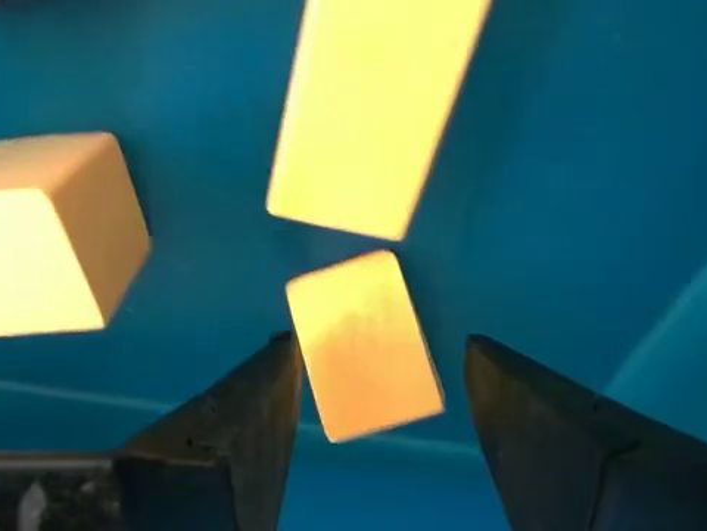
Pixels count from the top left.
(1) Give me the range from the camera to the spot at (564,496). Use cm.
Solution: about 6.8cm
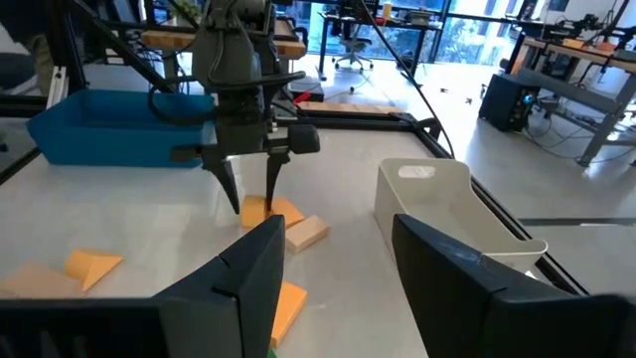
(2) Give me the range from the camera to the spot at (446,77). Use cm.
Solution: about 412.7cm
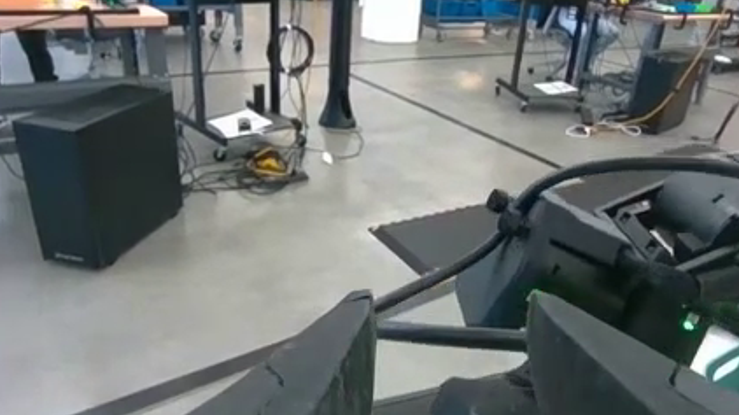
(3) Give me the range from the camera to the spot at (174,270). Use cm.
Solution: about 228.7cm
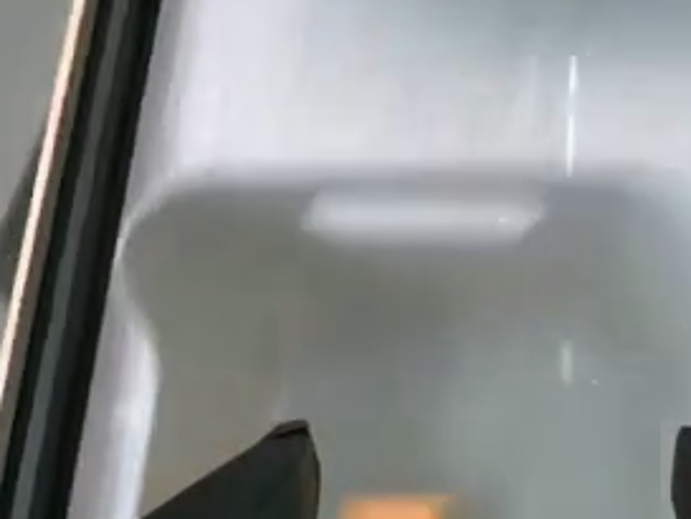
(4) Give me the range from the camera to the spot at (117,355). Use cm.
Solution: about 29.3cm
